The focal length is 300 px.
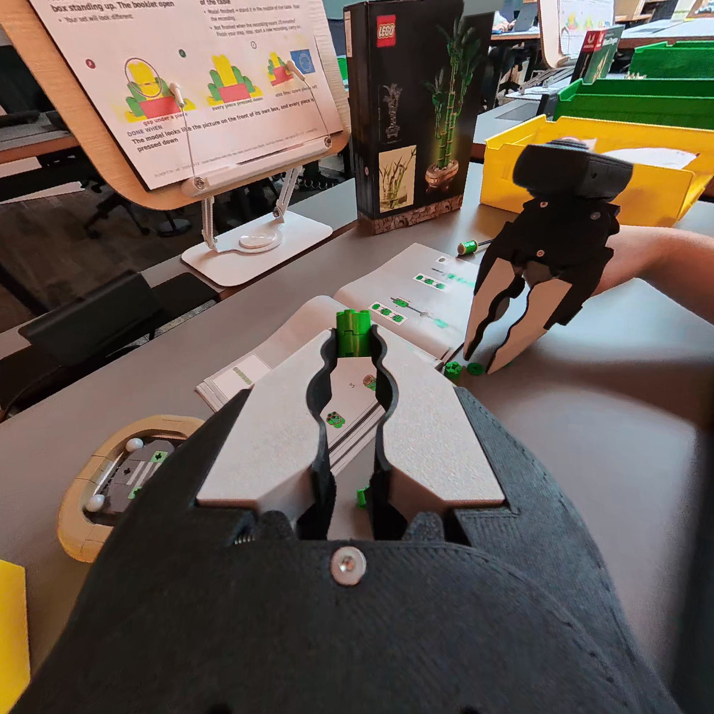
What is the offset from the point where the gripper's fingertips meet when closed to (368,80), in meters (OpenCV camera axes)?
(0.015, -0.330, 0.220)

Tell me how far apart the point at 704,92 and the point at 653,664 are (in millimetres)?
1029

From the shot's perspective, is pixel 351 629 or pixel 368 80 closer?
pixel 351 629

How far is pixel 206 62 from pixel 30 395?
40.7 cm

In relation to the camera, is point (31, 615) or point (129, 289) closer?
point (31, 615)

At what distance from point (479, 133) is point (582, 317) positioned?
2.492 feet

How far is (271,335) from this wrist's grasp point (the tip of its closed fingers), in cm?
22.9

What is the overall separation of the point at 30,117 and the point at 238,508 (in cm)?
205.8

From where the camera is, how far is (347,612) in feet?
0.147

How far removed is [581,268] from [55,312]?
0.508 m

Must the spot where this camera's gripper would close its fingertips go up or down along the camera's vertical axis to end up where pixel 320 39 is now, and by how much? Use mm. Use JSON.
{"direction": "up", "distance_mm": 404}

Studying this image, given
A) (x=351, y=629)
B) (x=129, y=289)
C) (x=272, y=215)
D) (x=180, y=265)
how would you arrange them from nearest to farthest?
(x=351, y=629)
(x=129, y=289)
(x=180, y=265)
(x=272, y=215)

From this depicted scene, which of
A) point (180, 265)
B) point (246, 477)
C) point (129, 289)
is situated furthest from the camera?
point (180, 265)

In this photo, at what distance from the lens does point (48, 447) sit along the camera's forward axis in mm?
279

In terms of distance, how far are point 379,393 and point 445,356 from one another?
0.750 feet

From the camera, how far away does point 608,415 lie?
0.267 meters

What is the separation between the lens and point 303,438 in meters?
0.078

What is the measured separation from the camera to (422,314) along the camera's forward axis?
36.8 cm

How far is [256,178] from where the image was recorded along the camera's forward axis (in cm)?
38.5

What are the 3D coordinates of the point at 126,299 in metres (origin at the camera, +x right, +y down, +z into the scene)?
(-0.281, -0.070, 0.366)

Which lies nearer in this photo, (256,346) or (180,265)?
(256,346)

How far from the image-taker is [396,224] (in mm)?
520

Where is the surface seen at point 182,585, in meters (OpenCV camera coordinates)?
(-0.028, 0.037, 0.048)

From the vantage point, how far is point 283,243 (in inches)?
20.15

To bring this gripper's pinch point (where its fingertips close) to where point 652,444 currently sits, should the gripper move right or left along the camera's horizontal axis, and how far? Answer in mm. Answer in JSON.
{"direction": "right", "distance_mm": 244}

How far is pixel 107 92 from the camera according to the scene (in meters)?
0.279

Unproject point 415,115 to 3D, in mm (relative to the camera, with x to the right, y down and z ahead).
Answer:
(82, -340, 421)
